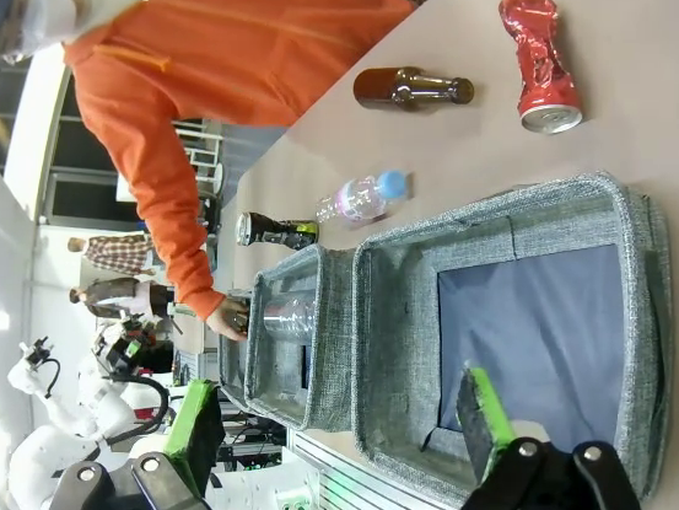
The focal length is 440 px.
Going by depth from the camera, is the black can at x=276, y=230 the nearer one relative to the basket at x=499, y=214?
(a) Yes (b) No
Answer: (b)
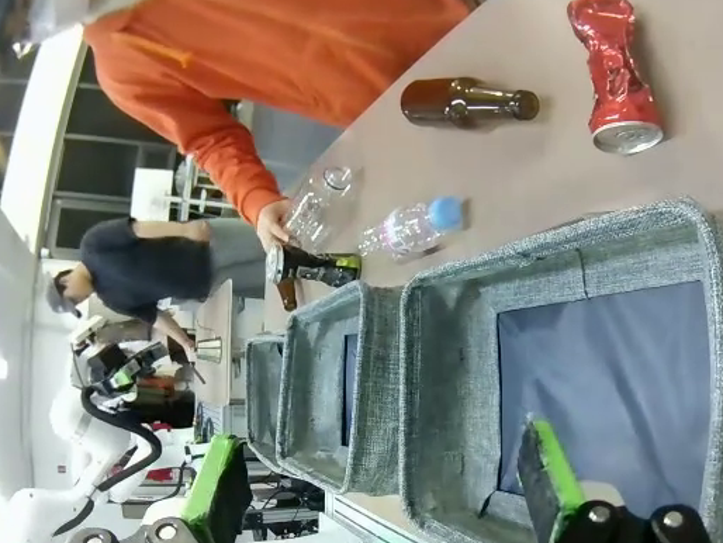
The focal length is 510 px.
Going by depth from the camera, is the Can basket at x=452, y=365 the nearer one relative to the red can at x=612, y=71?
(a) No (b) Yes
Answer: (a)
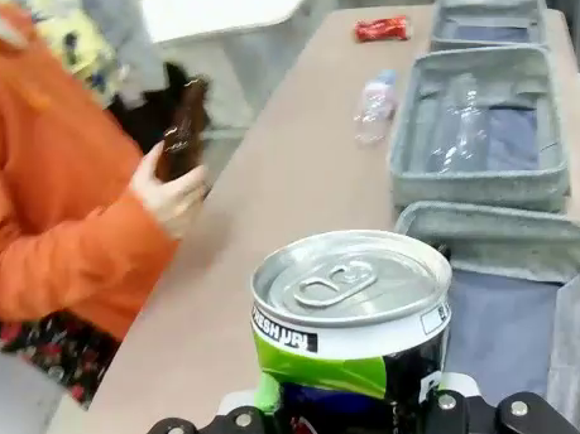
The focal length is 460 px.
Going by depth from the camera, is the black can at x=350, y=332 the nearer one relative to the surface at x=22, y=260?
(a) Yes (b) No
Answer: (a)
